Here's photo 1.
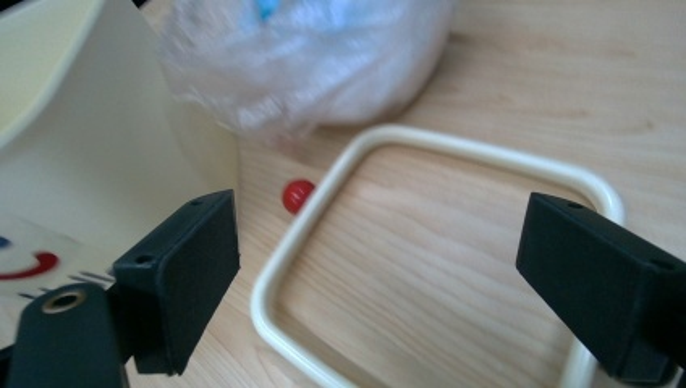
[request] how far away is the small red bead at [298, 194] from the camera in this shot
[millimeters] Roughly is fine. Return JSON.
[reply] {"value_mm": 231}
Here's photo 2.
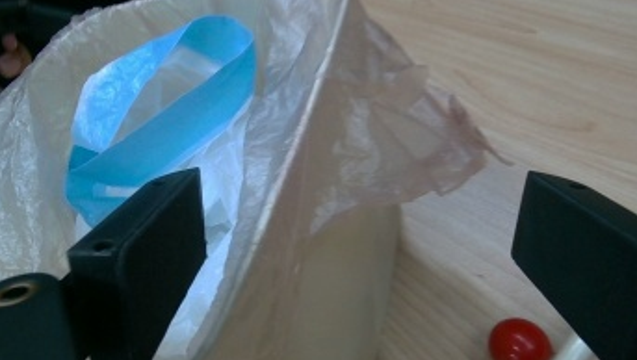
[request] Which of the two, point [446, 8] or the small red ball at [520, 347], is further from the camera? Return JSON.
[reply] {"value": "point [446, 8]"}
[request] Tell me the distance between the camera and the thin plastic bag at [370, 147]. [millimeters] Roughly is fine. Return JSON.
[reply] {"value_mm": 122}
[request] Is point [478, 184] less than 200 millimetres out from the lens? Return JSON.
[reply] {"value": false}
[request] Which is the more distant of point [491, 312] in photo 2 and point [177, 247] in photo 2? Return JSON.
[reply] {"value": "point [491, 312] in photo 2"}
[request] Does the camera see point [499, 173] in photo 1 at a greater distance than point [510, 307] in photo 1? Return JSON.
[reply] {"value": true}
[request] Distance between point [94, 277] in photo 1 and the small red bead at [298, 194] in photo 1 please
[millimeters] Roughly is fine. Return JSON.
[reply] {"value_mm": 139}
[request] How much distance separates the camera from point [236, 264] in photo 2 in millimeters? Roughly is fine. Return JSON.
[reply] {"value_mm": 95}
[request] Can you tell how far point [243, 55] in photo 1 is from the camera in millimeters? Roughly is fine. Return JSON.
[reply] {"value_mm": 190}
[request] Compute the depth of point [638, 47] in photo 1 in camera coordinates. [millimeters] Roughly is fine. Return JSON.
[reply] {"value_mm": 233}
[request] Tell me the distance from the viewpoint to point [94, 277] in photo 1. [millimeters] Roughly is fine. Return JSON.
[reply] {"value_mm": 221}
